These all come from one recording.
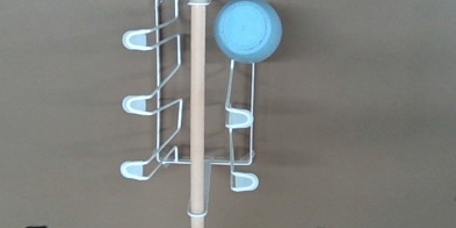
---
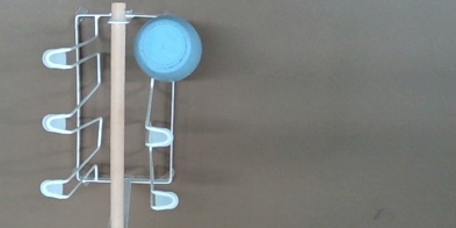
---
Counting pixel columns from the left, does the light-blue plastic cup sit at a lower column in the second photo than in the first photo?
yes
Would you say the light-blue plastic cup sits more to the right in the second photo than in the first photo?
no
